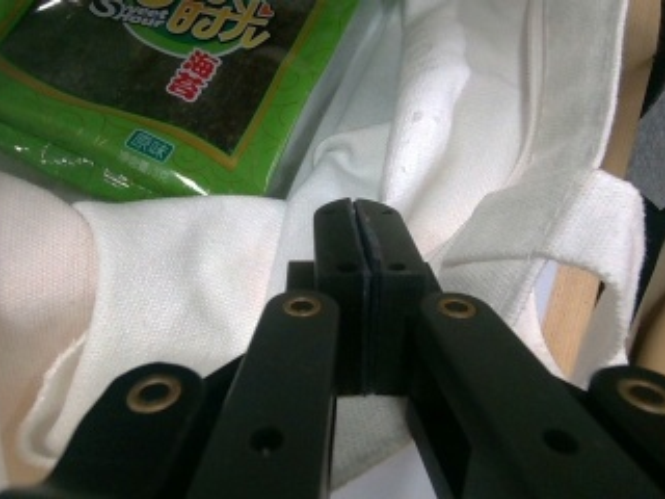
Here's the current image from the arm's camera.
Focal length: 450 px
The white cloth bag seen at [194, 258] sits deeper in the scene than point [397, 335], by 1 inch.
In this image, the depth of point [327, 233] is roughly 4 inches.
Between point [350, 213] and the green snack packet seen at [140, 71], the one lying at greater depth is the green snack packet seen at [140, 71].
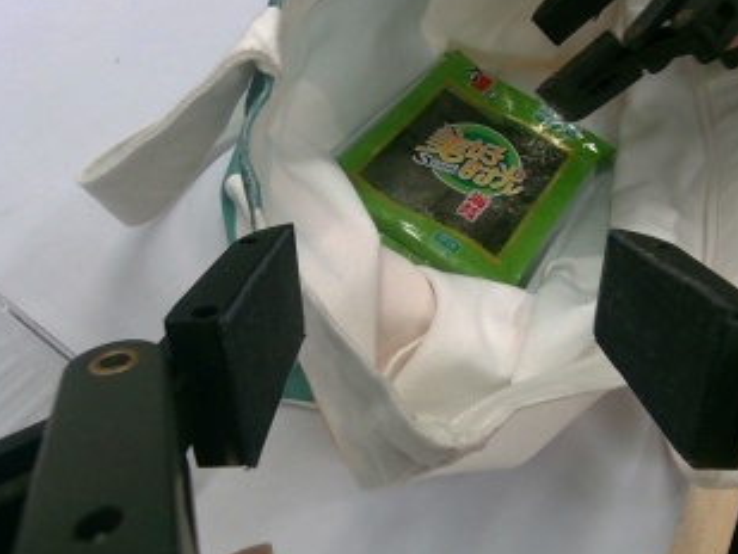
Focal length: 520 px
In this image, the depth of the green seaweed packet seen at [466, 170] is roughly 10 inches.
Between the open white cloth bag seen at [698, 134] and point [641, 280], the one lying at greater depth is the open white cloth bag seen at [698, 134].
